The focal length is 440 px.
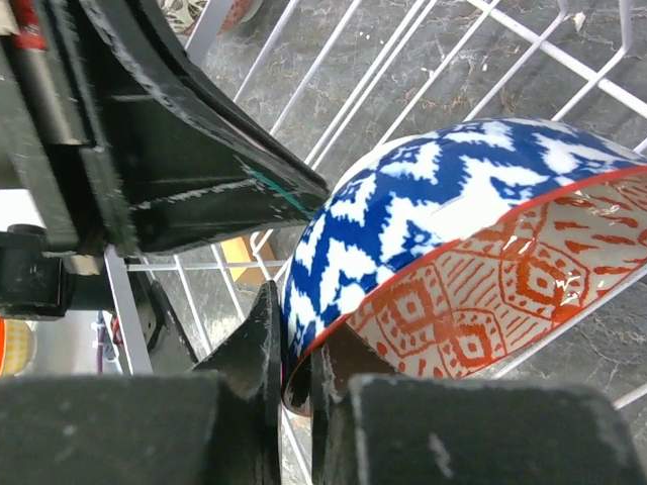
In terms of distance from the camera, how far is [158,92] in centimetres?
13.2

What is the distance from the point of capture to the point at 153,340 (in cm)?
43.1

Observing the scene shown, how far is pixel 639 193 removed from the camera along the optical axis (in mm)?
121

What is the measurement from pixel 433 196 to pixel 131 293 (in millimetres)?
450

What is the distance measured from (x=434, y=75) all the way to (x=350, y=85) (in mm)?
63

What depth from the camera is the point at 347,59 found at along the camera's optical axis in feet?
0.957

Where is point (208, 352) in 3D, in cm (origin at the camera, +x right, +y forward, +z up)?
(-9.8, 36.7, -9.3)

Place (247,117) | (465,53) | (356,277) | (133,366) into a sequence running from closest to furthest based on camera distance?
(356,277) < (247,117) < (465,53) < (133,366)

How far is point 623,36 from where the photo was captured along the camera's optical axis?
183 mm

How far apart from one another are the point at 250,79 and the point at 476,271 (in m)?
0.274

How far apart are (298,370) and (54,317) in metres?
0.436

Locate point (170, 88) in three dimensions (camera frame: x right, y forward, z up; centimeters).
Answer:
(-4.9, 13.7, 4.9)

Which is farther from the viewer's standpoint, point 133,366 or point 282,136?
point 133,366

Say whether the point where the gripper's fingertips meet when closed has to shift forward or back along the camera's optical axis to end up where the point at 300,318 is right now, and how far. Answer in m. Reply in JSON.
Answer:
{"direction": "back", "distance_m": 0.052}

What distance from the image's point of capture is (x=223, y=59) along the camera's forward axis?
405 mm

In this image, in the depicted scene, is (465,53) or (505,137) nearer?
(505,137)

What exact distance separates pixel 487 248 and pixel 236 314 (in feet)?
0.762

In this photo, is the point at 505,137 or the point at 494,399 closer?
the point at 494,399

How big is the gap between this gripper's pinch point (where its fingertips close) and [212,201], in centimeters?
5.4

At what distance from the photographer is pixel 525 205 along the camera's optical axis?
0.078 metres

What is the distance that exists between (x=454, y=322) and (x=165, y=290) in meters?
0.341

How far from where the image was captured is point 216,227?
0.179 m

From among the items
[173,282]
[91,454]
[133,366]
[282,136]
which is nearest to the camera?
[91,454]

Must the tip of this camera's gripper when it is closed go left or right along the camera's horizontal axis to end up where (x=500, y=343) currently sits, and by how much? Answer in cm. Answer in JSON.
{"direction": "right", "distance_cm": 7.6}

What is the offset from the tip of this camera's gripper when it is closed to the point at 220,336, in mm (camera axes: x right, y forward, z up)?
(-77, 209, -61)

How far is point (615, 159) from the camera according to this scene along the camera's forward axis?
86mm

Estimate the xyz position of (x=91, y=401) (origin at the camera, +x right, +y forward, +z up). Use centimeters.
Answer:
(-1.8, 3.2, -1.2)
